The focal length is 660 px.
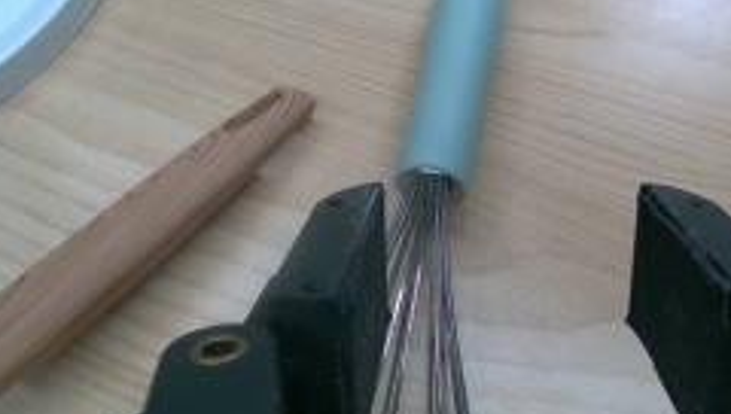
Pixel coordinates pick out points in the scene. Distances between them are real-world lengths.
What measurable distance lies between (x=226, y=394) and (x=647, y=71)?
212mm

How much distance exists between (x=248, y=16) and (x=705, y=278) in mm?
213

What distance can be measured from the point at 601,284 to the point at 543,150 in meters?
0.050

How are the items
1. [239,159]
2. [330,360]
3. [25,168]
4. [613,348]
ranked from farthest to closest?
[25,168], [239,159], [613,348], [330,360]

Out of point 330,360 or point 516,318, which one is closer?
point 330,360

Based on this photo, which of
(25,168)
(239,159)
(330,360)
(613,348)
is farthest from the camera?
(25,168)

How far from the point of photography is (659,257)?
0.089 metres

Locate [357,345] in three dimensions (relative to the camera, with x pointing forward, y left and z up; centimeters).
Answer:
(8.1, 0.1, -1.7)

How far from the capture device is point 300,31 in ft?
0.817

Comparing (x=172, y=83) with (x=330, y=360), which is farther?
(x=172, y=83)

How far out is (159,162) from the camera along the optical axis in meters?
0.225

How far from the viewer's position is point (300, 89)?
9.29 inches

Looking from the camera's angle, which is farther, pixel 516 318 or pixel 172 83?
pixel 172 83

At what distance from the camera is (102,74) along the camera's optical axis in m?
0.245

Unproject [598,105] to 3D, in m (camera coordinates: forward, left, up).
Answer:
(0.224, -0.082, 0.036)

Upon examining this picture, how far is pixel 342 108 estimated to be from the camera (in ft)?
0.758

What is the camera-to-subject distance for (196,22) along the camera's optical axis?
0.834 ft

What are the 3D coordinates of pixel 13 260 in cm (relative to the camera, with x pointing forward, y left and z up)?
(21.3, 10.1, -1.6)

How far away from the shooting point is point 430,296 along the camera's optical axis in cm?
19.5

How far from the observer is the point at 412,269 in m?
0.193

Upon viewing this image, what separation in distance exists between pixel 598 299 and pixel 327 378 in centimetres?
13.6

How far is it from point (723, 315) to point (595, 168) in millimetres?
149
